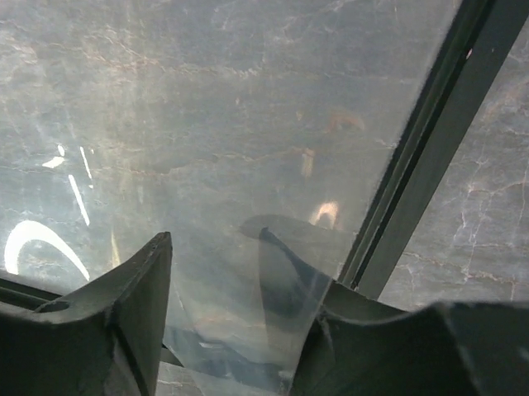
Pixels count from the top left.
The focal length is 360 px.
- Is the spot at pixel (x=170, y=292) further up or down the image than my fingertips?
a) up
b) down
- b)
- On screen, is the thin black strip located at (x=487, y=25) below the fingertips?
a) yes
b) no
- b)
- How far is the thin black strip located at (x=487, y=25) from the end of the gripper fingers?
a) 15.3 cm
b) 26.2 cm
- a)
